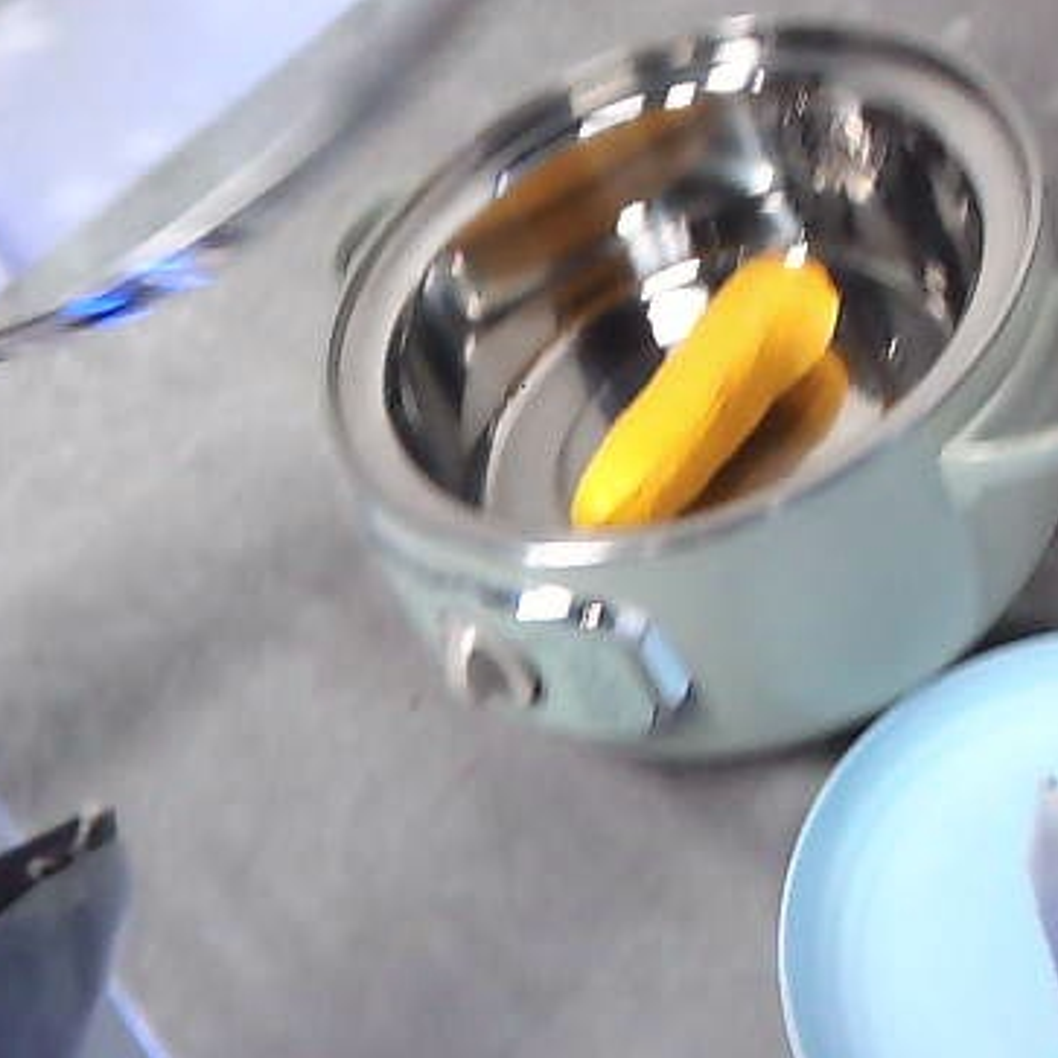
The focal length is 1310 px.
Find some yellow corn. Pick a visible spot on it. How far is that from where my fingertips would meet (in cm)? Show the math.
Where the fingertips would meet: at (590, 844), depth ≈ 13.4 cm
Yellow corn: at (712, 386), depth ≈ 45.8 cm
Forward = object depth − fingertip depth = 45.8 − 13.4 = 32.4 cm
Right of the fingertips ≈ 4.2 cm
Down from the fingertips ≈ -9.7 cm
Distance = √(forward² + right² + down²) = √(32.4² + 4.2² + (-9.7)²) = 34.1 cm
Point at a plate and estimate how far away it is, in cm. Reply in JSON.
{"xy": [957, 939], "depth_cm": 40.1}
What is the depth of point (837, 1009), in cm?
39.7
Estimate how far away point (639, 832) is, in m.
0.463
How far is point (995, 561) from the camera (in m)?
0.409
